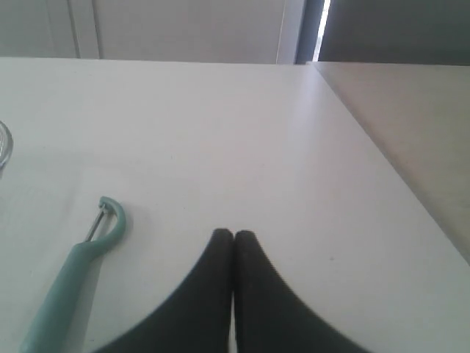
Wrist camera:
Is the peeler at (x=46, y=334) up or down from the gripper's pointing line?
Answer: Down.
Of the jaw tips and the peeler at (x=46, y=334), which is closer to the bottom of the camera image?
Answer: The peeler at (x=46, y=334).
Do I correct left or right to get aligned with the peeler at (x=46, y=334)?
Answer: Left.
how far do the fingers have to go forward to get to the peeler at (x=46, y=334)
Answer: Approximately 0.082 metres.
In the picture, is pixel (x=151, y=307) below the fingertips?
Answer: Yes.
